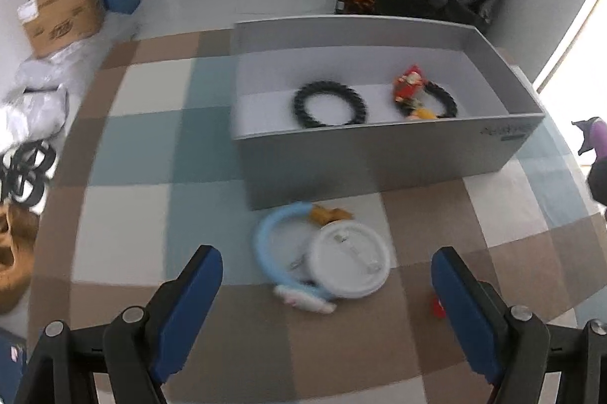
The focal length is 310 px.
**Question:** Within the camera frame, is the white round lid situated up or down from the grey box at pixel (288, 161)?
A: down
B: up
**Answer:** A

**Question:** Robot gripper fingers open to 2cm: is the white round lid too wide to fit between them?
A: Yes
B: No
**Answer:** A

